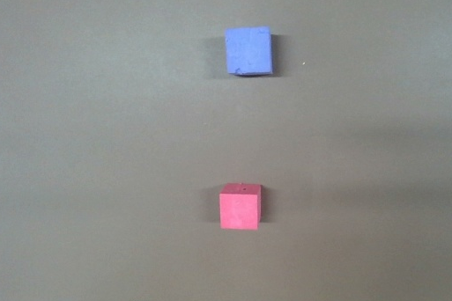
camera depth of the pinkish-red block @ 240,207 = 53.8 centimetres
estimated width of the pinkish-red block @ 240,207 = 6.5 centimetres
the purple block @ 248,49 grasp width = 6.4 centimetres
